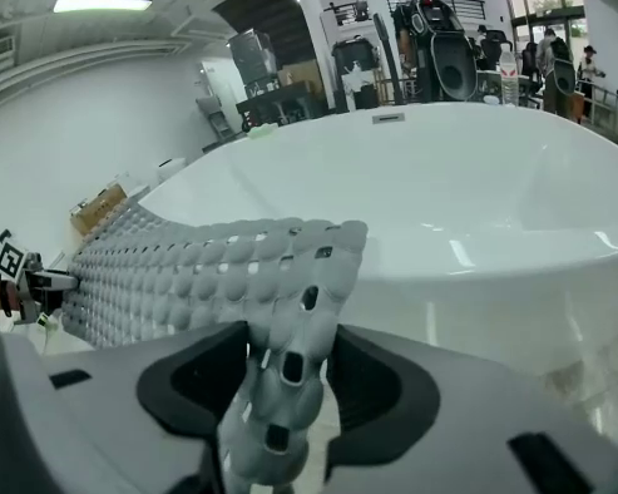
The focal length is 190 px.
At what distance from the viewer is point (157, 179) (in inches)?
93.54

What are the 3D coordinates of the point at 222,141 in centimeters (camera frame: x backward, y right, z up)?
(-336.4, -179.6, 223.3)

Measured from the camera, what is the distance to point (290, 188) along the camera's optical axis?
761mm

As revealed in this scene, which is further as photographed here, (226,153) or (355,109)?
(355,109)

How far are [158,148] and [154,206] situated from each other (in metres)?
3.068

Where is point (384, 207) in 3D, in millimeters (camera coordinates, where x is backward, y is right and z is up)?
(-711, 296, 151)

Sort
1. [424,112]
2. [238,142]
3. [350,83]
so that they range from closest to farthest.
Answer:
1. [424,112]
2. [238,142]
3. [350,83]

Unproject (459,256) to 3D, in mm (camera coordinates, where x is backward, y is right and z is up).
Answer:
(-586, 533, -40)

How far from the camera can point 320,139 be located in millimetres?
625

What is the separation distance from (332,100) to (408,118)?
2467mm

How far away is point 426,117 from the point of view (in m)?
0.497

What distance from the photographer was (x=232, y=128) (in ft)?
12.672

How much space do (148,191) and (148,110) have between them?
5.271ft

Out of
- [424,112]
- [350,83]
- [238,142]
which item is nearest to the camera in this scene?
[424,112]

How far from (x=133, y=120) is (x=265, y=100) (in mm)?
2138

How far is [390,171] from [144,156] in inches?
133.31

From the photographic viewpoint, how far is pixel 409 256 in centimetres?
64.2

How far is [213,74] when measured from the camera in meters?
3.041

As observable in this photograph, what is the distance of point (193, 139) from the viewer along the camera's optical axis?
2.947 metres

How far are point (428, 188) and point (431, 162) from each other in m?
0.096

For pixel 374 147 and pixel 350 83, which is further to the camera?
pixel 350 83

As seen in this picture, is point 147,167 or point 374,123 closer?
point 374,123

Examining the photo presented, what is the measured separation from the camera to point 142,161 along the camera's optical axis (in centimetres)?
207.7
